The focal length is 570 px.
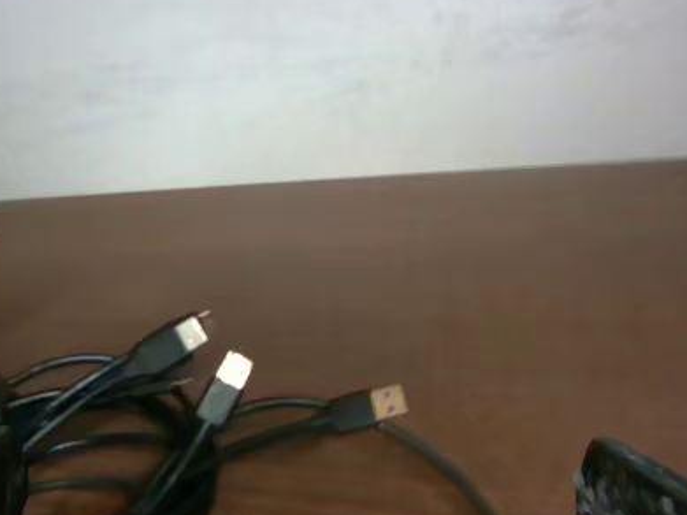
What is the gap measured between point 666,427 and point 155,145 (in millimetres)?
555

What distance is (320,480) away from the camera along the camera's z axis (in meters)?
0.293

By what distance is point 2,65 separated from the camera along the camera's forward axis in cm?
61.4

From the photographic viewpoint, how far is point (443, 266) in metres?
0.458

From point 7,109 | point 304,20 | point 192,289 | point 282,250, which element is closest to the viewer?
point 192,289

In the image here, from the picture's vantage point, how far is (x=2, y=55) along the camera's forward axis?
60.8 cm

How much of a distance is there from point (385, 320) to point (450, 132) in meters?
0.268

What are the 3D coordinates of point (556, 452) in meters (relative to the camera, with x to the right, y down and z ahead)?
(0.107, 0.099, 0.294)

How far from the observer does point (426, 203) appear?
0.559 m

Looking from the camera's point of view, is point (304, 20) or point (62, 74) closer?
point (304, 20)

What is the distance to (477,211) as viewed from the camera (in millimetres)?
533

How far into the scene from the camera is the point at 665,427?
301mm

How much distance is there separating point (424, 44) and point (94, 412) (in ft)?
1.423

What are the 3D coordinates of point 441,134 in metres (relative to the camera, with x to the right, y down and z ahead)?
(0.100, -0.127, 0.596)

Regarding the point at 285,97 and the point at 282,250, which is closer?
the point at 282,250

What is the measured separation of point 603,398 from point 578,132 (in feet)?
1.106

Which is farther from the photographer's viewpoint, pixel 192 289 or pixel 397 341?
pixel 192 289

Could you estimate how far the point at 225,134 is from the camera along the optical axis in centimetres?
62.4

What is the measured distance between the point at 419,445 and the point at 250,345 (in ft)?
0.473

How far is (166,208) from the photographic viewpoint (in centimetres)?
62.1

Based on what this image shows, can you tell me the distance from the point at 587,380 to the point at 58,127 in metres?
0.607

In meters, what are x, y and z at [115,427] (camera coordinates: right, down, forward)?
(-0.139, 0.104, 0.336)

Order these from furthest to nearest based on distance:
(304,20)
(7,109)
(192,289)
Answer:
(7,109)
(304,20)
(192,289)
